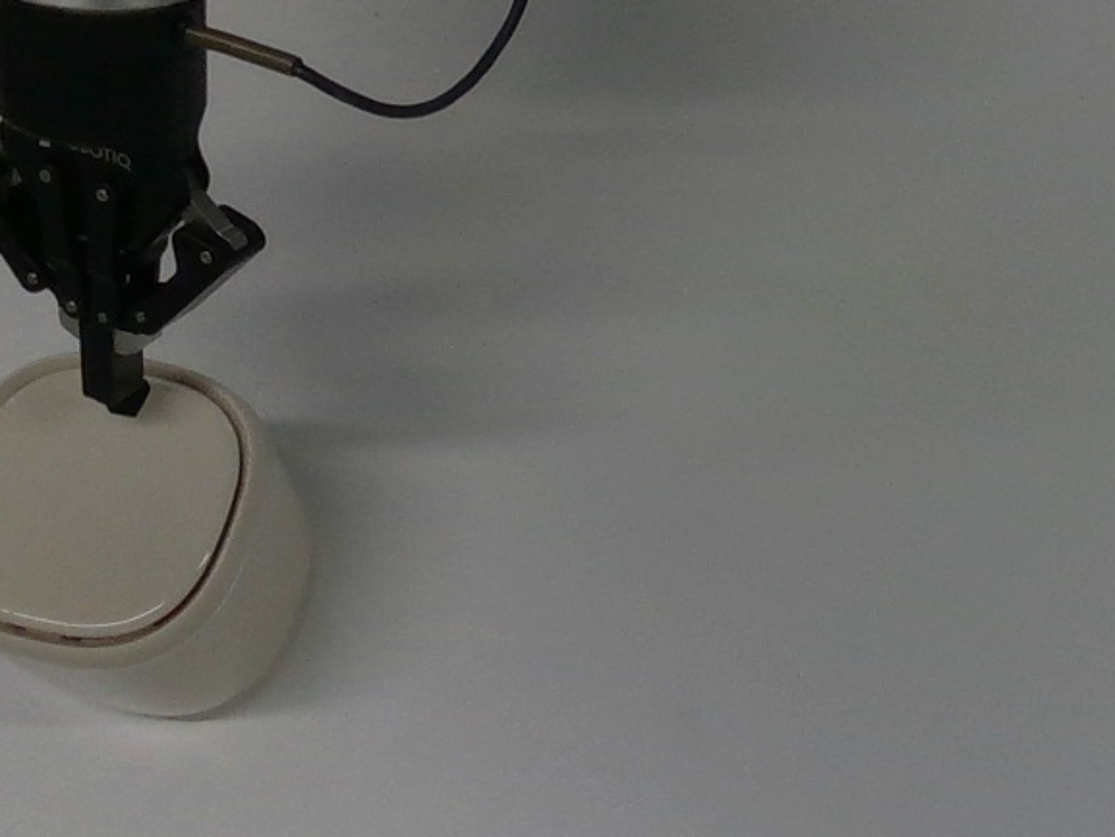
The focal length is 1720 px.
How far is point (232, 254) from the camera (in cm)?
64.5
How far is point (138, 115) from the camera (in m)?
0.61
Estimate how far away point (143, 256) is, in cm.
67.1
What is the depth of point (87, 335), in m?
0.68
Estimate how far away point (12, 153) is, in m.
0.65
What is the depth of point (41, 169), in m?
0.64
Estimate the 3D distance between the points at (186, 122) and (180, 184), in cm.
2.3
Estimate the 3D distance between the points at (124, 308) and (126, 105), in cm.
10.0
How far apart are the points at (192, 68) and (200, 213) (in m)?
0.05
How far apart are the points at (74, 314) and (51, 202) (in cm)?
5.2
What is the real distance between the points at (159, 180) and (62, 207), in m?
0.05
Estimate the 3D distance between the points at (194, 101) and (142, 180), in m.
0.04
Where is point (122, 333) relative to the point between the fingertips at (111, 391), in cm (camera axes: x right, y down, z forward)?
1.5, -2.4, -2.7
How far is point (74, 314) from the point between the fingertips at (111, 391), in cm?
4.3
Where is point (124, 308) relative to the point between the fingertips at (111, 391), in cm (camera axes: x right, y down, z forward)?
1.8, -3.4, -3.3
